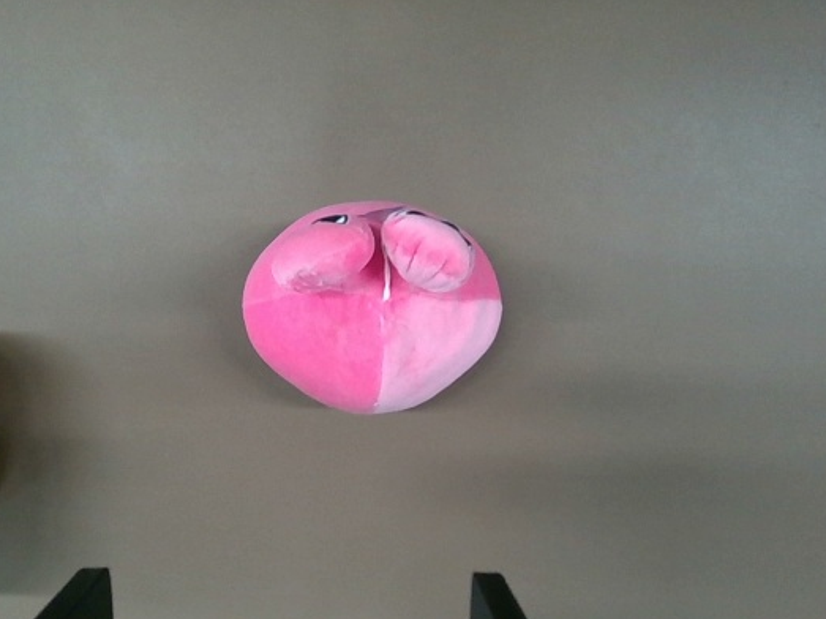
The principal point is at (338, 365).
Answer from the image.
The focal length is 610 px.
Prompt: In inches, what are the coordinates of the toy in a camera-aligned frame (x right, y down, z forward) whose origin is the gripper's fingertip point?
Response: (1.3, -3.8, 8.4)

